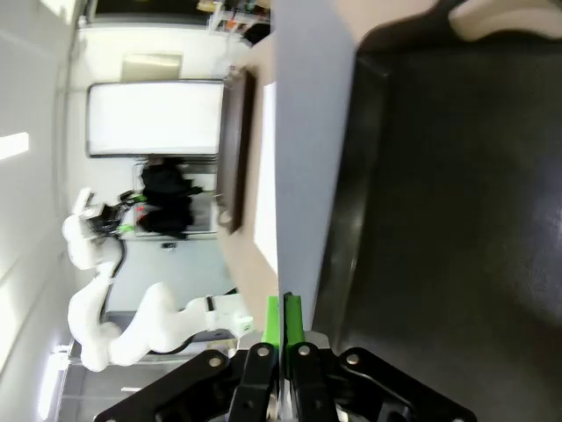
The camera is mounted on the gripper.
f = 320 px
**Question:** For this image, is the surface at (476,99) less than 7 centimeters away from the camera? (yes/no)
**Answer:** No

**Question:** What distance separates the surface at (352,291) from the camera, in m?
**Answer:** 0.298

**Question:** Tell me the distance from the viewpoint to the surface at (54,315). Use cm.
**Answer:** 325.4

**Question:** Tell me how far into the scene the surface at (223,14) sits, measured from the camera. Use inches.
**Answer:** 98.1

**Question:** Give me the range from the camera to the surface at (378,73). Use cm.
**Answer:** 24.1

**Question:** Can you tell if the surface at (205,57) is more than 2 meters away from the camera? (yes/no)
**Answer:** Yes

